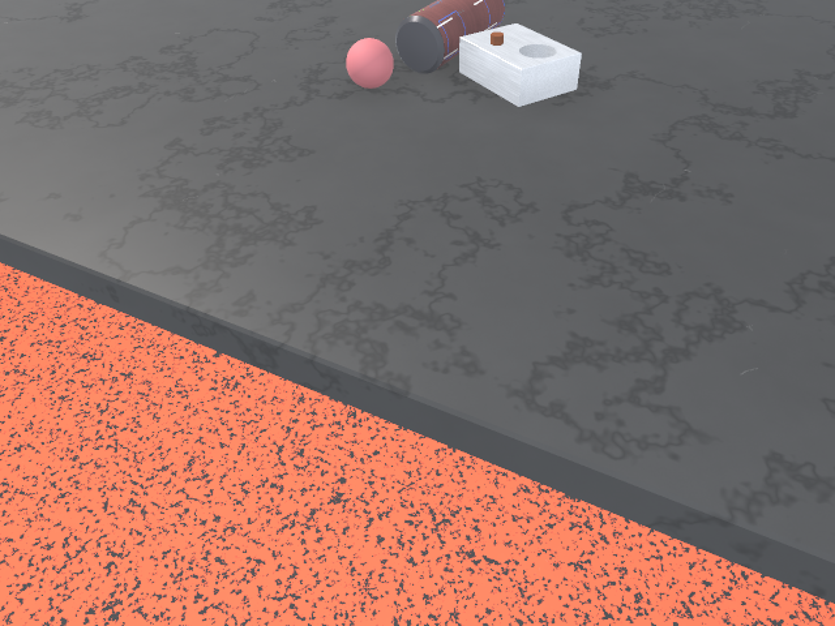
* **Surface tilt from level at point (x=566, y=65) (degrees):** 89
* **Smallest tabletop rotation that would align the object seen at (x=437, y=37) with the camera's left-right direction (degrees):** 59
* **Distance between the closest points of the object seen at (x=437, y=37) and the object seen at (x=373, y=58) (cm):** 2
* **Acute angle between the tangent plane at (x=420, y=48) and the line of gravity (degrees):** 0
